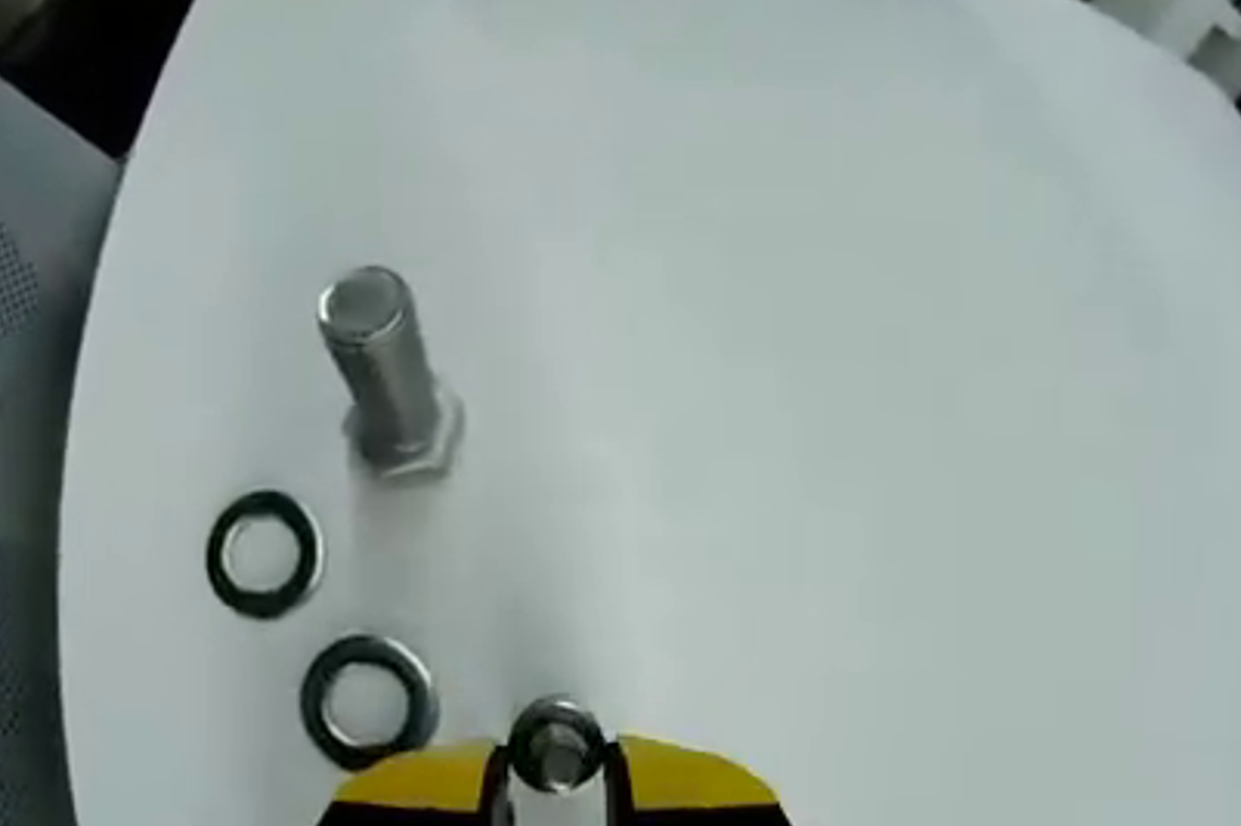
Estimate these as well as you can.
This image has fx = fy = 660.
<question>Is there more horizontal room between the steel threaded stud and the right edge of the photo than between it and the left edge?</question>
<answer>yes</answer>
<question>If the screen darkens row by row starting at the top, which of the small washer at pixel (555, 744) or the steel threaded stud goes dark first?</question>
<answer>the steel threaded stud</answer>
<question>Calling sorted(objects, key=lambda o: o.y) on pixel coordinates with y pointing down, which is first, the steel threaded stud or the small washer at pixel (555, 744)?</question>
<answer>the steel threaded stud</answer>
<question>Counting pixel columns from the left edge, does the steel threaded stud come before the middle column?</question>
<answer>yes</answer>
